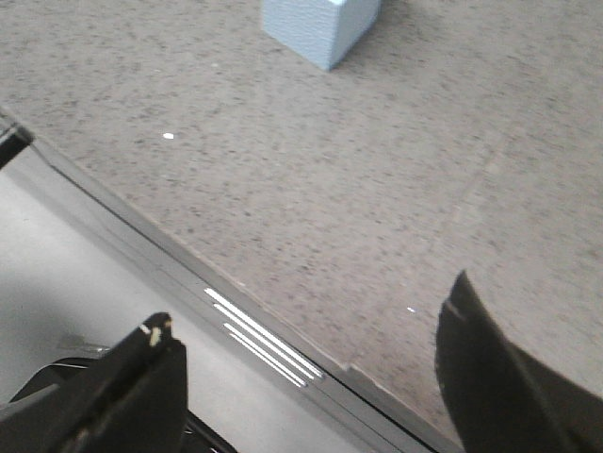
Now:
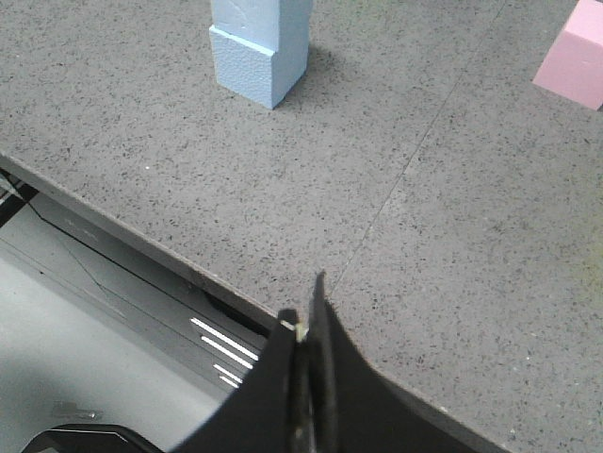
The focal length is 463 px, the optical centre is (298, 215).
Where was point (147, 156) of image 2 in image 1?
[169, 120]
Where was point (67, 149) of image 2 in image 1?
[72, 103]
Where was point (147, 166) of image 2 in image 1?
[168, 134]
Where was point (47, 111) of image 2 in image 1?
[51, 51]
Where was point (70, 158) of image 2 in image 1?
[75, 114]
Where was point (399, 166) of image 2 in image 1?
[480, 161]
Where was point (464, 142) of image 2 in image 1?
[561, 137]
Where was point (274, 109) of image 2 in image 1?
[330, 71]
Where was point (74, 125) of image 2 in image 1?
[83, 72]
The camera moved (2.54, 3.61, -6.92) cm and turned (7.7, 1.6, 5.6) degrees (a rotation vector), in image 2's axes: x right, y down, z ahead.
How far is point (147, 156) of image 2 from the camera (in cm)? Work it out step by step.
In image 1: (169, 120)
Lens distortion: small
Without the rotation = (169, 120) rotated by (-7.7, -1.6, -5.6) degrees = (152, 196)
Disparity in y = 196 - 156 = 40 px
Pixels from centre = 196 - 215 = -19 px
Depth = (focal length * move down - pixels from centre * move ahead) / disparity = (463 * 3.61 - (-19) * (-6.92)) / 40 = (1671.43 - 131.48) / 40 = 1539.95 / 40 = 38.5 cm
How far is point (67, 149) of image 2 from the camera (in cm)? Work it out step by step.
In image 1: (72, 103)
Lens distortion: small
Without the rotation = (72, 103) rotated by (-7.7, -1.6, -5.6) degrees = (54, 189)
Disparity in y = 189 - 149 = 40 px
Pixels from centre = 189 - 215 = -26 px
Depth = (focal length * move down - pixels from centre * move ahead) / disparity = (463 * 3.61 - (-26) * (-6.92)) / 40 = (1671.43 - 179.92) / 40 = 1491.51 / 40 = 37.3 cm
